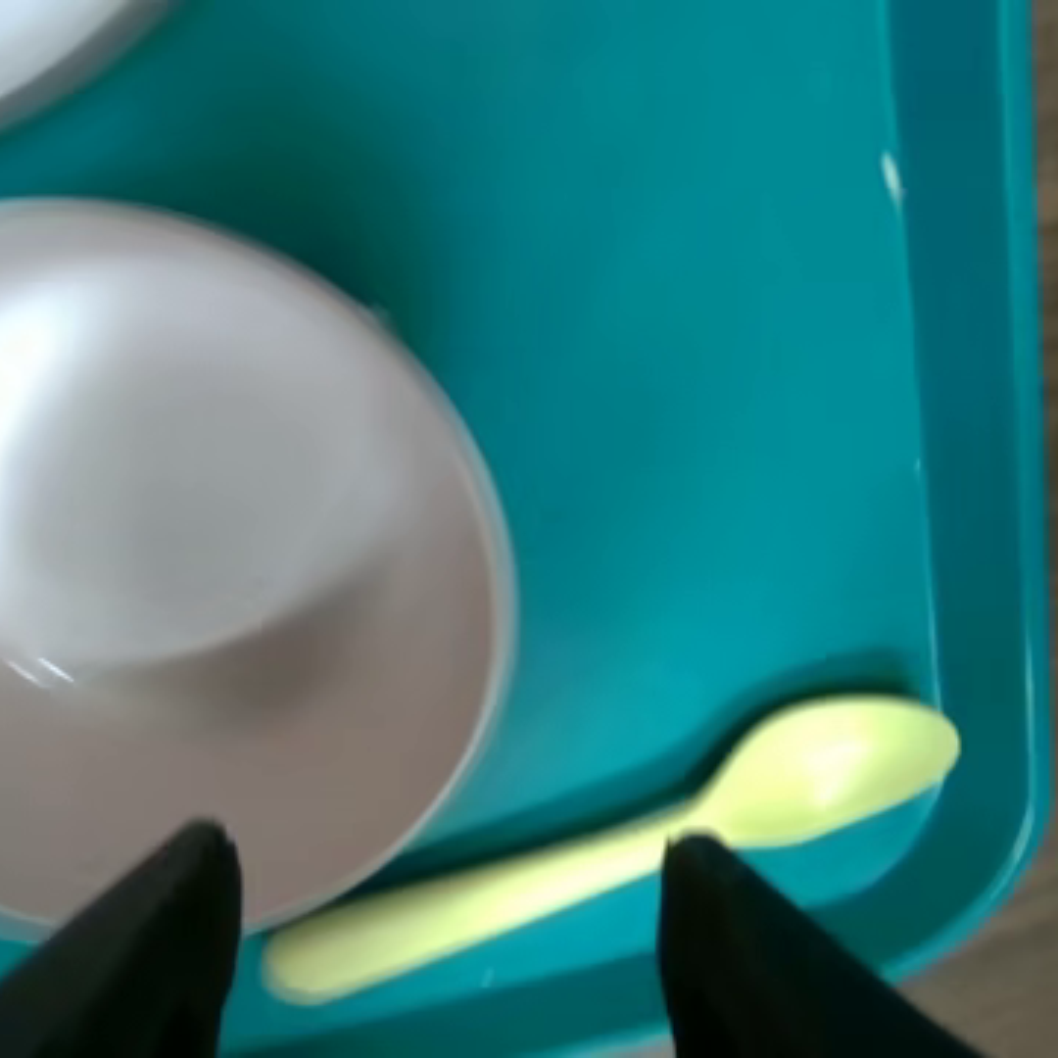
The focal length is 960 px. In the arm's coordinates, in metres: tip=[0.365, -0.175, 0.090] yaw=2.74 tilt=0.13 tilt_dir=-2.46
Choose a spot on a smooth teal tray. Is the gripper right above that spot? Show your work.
Smooth teal tray: pixel (668, 207)
Going straight down, the gripper lands at: (418, 551)
Offset right in the picture ≈ 0.046 m
Offset up in the picture ≈ 0.062 m
Picture right, in the arm's axes = (cos(yaw), sin(yaw)) = (cos(2.74), sin(2.74)) = (-0.920, 0.391)
Picture up, in the arm's axes = (-sin(yaw), cos(yaw)) = (-0.391, -0.920)
Move = offset right × picture right + offset up × picture up = 0.046 × (-0.920, 0.391) + 0.062 × (-0.391, -0.920) = (-0.067, -0.039) m
Target = tip + move = (0.365, -0.175) + (-0.067, -0.039) = (0.298, -0.214) m
Length of the move = √((-0.067)² + (-0.039)²) = 0.078 m
Lined up (within 0.02 m)? 0.078 ≥ 0.02, so no
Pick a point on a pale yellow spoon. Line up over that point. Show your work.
Pale yellow spoon: pixel (850, 750)
Going straight down, the gripper lands at: (418, 551)
Offset right in the picture ≈ 0.090 m
Offset up in the picture ≈ -0.046 m
Picture right, in the arm's axes = (cos(yaw), sin(yaw)) = (cos(2.74), sin(2.74)) = (-0.920, 0.391)
Picture up, in the arm's axes = (-sin(yaw), cos(yaw)) = (-0.391, -0.920)
Move = offset right × picture right + offset up × picture up = 0.090 × (-0.920, 0.391) + (-0.046) × (-0.391, -0.920) = (-0.065, 0.078) m
Target = tip + move = (0.365, -0.175) + (-0.065, 0.078) = (0.300, -0.097) m
Length of the move = √((-0.065)² + 0.078²) = 0.102 m
Lined up before moving (within 0.02 m)? 0.102 ≥ 0.02, so no
